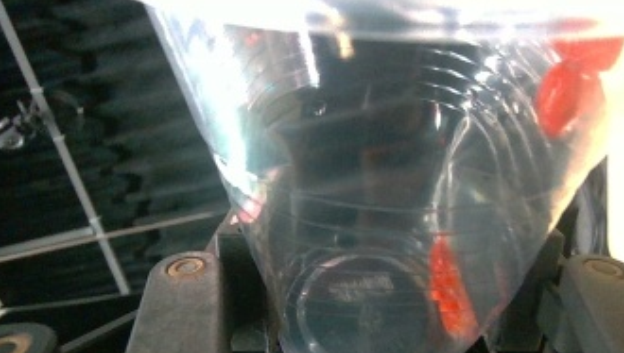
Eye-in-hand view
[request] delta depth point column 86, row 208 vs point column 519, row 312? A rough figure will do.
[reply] 1.9 metres
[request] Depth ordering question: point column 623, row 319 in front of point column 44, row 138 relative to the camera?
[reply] Yes
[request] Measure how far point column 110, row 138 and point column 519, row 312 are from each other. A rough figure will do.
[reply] 2.2 metres
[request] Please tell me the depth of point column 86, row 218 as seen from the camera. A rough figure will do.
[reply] 2.0 metres
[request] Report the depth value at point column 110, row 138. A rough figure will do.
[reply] 2.0 metres
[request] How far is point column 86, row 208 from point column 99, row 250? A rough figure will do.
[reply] 0.2 metres
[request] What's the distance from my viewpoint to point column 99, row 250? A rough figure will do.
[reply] 2.1 metres
